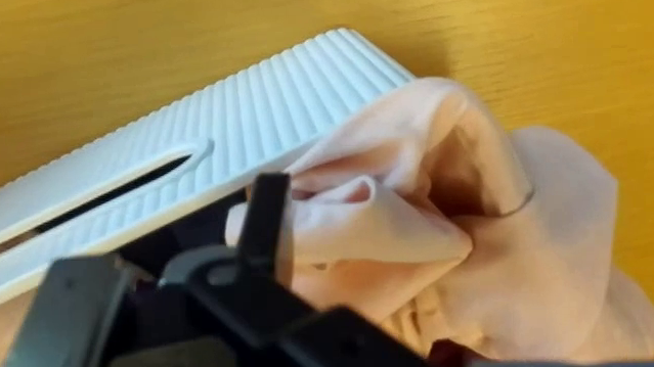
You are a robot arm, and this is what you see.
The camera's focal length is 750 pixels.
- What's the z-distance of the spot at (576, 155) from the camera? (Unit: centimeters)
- 28.2cm
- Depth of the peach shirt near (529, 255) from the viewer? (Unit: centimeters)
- 24.9cm
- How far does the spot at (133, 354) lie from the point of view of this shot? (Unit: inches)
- 4.4in
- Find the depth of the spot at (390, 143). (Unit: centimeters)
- 22.7cm
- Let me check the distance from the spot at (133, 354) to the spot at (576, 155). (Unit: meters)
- 0.213m
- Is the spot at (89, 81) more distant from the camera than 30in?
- no
